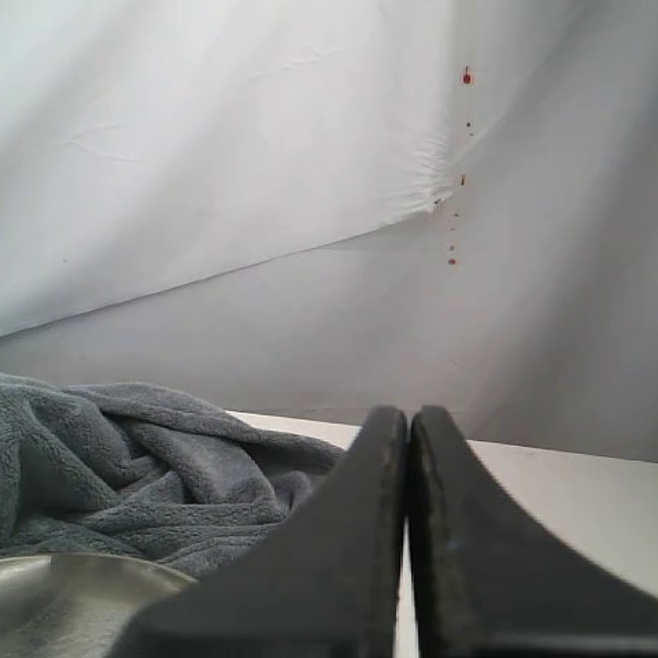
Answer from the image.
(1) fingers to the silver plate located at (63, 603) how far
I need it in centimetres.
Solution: About 39.3 centimetres.
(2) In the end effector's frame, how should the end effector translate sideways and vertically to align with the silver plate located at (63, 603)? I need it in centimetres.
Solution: 20.4 centimetres left / 24.6 centimetres down.
